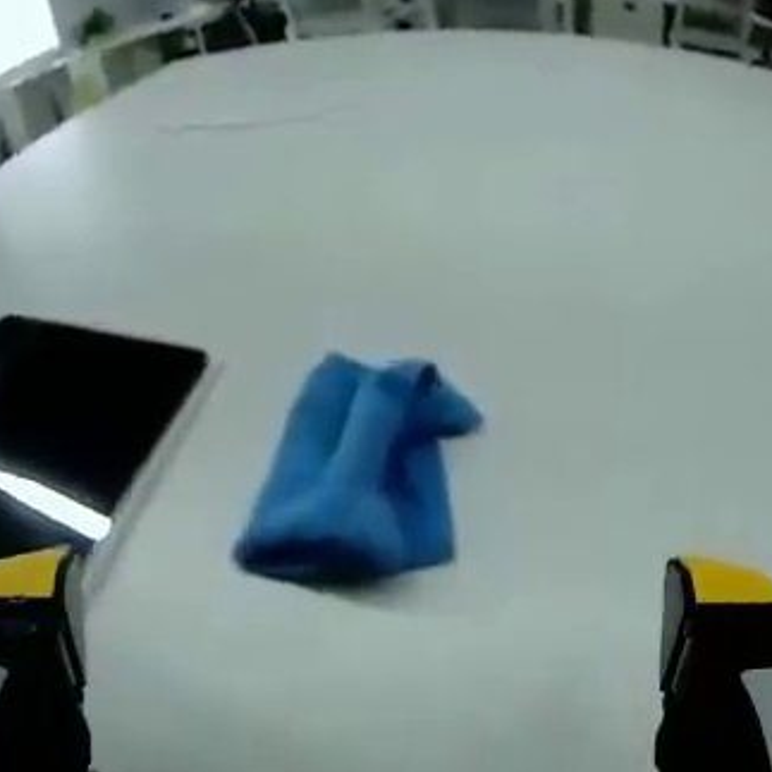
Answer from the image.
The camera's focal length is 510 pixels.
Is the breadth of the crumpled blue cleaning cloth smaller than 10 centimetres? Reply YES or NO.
YES

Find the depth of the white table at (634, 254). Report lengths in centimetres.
Close to 28.5 centimetres.

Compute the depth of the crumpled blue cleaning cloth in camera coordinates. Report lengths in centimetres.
Close to 17.0 centimetres.

